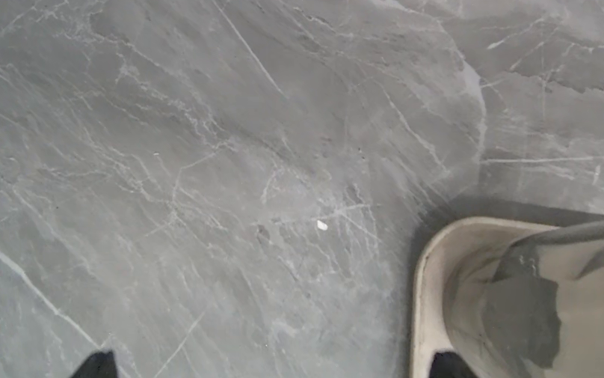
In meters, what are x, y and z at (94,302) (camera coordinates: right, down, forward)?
(-0.100, 0.049, 0.250)

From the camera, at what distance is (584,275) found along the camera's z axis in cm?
16.0

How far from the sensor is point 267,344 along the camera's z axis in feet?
0.851

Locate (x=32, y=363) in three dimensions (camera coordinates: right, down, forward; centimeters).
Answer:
(-12.6, 7.3, 24.4)

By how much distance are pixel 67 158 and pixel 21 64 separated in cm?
5.4

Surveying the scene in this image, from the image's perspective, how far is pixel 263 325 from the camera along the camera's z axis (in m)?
0.260

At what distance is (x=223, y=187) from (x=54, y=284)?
0.090 metres

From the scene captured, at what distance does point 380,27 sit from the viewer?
0.916ft

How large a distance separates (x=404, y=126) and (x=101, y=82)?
16.4 centimetres

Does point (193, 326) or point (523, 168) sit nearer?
point (193, 326)

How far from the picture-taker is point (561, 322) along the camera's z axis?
0.166 m

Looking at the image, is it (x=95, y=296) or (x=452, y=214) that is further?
(x=452, y=214)

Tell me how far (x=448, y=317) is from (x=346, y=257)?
55 mm

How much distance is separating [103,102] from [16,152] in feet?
0.156

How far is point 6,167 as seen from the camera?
9.73 inches

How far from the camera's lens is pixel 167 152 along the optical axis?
25.8cm

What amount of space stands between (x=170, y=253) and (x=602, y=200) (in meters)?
0.233

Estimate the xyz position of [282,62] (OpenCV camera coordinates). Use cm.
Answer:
(-1.2, -6.6, 27.0)

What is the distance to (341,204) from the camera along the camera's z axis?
26.9cm

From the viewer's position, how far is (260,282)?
0.856 ft

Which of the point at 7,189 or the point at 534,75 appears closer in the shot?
the point at 7,189
